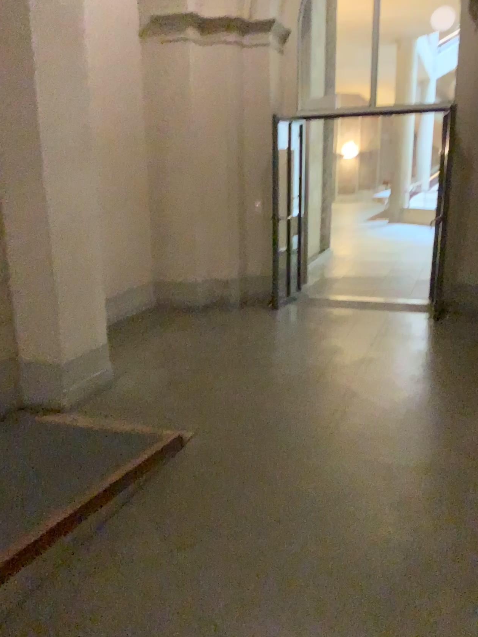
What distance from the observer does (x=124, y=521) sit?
277 cm

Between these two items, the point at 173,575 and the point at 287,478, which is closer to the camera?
the point at 173,575

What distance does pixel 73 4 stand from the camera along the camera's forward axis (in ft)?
12.2

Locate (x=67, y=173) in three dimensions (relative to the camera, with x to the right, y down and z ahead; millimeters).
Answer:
(-1090, -926, 3878)

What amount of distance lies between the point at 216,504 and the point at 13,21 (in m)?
2.98

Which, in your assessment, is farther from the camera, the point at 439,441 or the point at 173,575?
the point at 439,441

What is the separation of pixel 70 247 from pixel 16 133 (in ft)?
2.49

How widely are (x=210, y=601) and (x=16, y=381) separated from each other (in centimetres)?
236

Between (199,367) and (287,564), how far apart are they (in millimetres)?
2595

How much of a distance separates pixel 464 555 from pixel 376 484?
0.63 meters

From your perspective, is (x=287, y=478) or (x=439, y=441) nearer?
(x=287, y=478)

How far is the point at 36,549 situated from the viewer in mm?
2299

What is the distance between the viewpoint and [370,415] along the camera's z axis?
395 centimetres

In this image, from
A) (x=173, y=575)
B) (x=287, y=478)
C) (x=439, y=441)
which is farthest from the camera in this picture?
(x=439, y=441)

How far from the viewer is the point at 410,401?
13.7 feet

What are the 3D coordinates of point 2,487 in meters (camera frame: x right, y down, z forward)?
(-1.14, 0.81, 2.90)

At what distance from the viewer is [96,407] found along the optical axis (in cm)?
413

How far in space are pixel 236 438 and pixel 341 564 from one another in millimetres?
1277

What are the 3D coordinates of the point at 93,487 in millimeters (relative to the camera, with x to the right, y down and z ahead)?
(-674, 782, 2793)

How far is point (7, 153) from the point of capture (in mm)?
3732

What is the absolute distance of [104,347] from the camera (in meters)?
4.56

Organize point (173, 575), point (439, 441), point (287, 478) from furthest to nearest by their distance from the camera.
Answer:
1. point (439, 441)
2. point (287, 478)
3. point (173, 575)

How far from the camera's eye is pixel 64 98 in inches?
149
